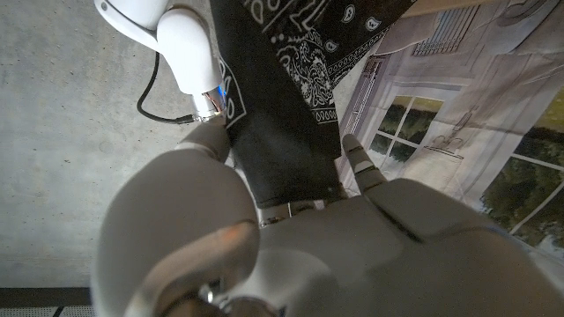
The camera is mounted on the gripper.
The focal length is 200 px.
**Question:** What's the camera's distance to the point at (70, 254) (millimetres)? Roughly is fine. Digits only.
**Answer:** 918

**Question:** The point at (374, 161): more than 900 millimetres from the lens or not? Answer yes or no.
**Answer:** no

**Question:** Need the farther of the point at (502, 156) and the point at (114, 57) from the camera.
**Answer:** point at (114, 57)

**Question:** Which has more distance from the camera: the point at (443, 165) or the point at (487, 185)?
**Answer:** point at (443, 165)

